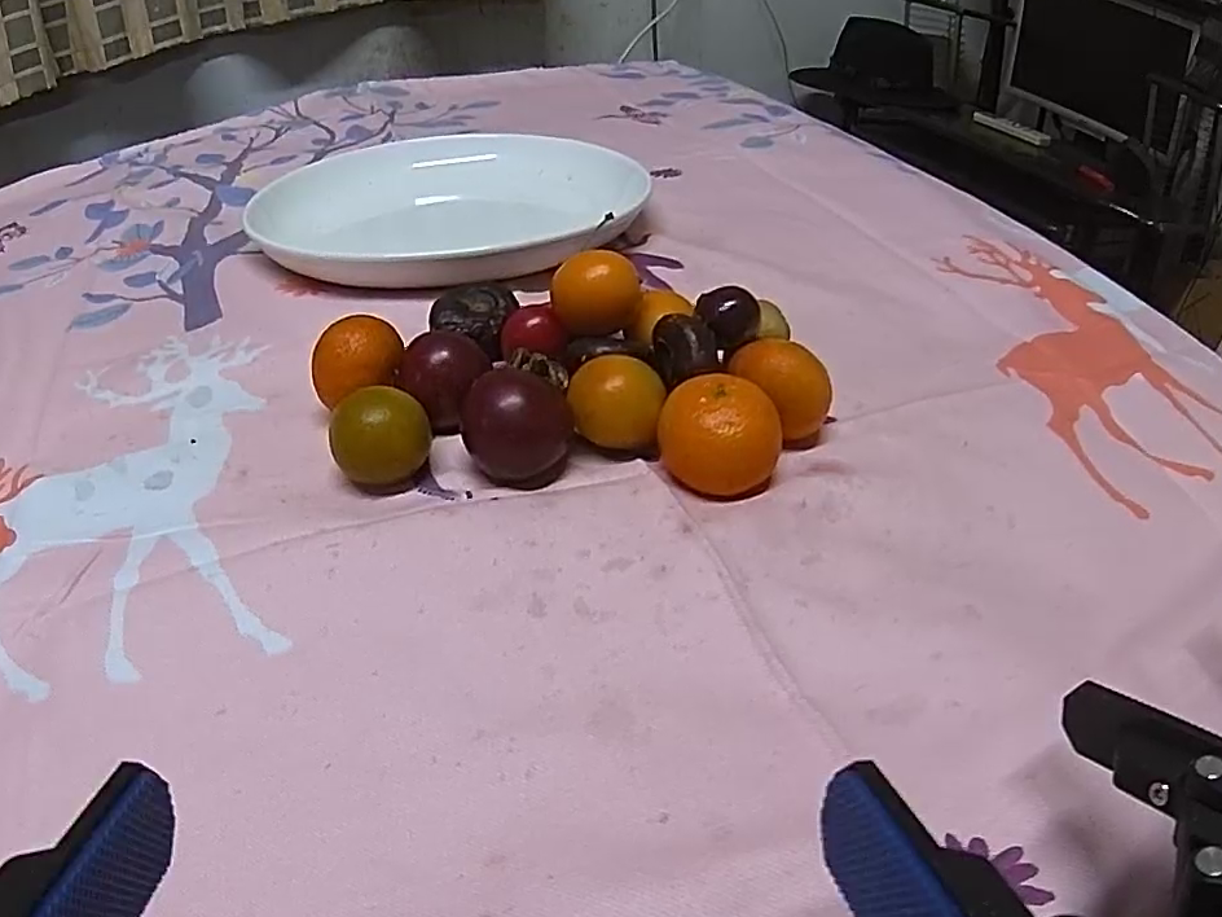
Input: At a constant speed, which of the orange @ x=717, y=425 or the monitor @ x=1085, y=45 would the camera reach sooner if heading straight for it?
A. the orange
B. the monitor
Output: A
Input: If the arm swaps the places of the orange @ x=717, y=425 and the monitor, which way does the monitor travel in the image, right or left?
A. left
B. right
Output: A
Input: Suppose I rotate this shot 90° counterclockwise to make it portrait. Will the monitor sit higher or lower in the frame than the orange @ x=717, y=425?
A. higher
B. lower
Output: A
Input: Would the orange @ x=717, y=425 need a longer hook than the monitor to pull it in to the camera?
A. yes
B. no
Output: B
